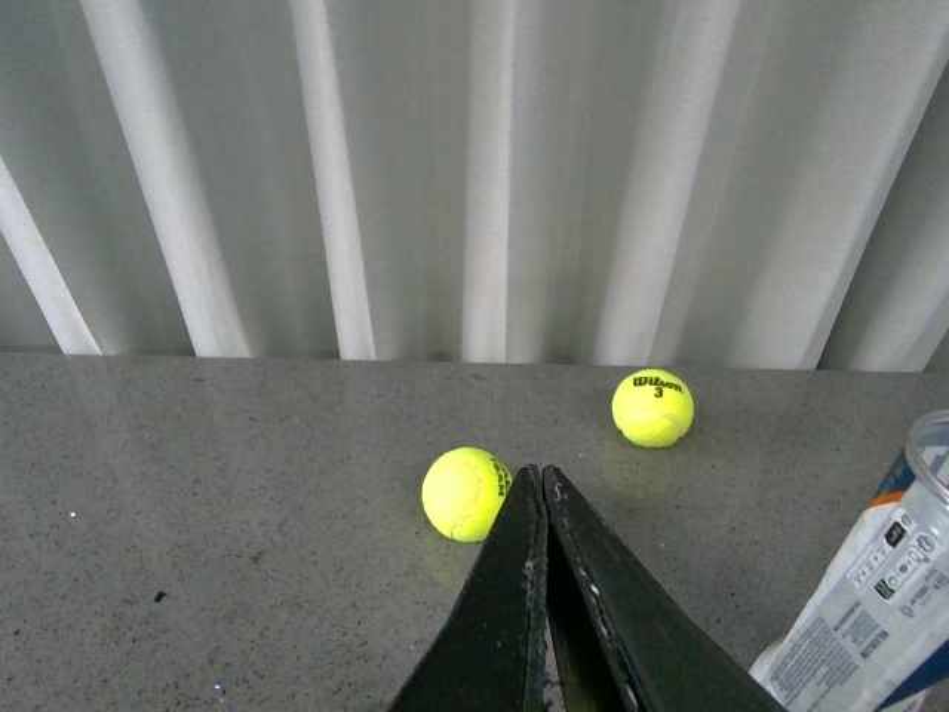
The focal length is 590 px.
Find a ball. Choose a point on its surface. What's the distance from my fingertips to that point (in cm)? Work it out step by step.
Where the fingertips would meet: pixel (525, 489), depth: about 10.2 cm
Ball: pixel (466, 485), depth: about 41.2 cm
Ahead = object depth - fingertip depth = 41.2 - 10.2 = 31.0 cm
Right of the fingertips: about -1.4 cm
Down from the fingertips: about 6.3 cm
Distance = sqrt(ahead^2 + right^2 + down^2) = sqrt(31.0^2 + (-1.4)^2 + 6.3^2) = 31.7 cm
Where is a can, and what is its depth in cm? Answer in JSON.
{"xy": [865, 648], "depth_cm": 24.8}
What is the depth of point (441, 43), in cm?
47.4
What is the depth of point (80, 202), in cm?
55.6
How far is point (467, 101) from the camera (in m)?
0.496
